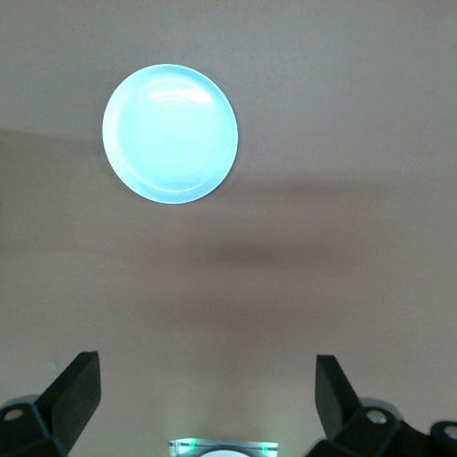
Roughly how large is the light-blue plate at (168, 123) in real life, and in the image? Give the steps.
Actual size ≈ 18.6 cm
Edges: (170, 65), (170, 203)
Size in pixels = 203 − 65 = 138 px
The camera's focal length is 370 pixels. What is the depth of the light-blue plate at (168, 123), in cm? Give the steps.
Distance from the camera = focal length × actual size / size in pixels = 370 × 18.6 / 138 = 49.9 cm
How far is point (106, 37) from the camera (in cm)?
48.6
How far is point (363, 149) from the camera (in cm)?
50.9
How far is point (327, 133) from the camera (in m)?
0.506
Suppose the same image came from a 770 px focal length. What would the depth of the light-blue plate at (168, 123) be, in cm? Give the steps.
Distance from the camera = focal length × actual size / size in pixels = 770 × 18.6 / 138 = 103.8 cm
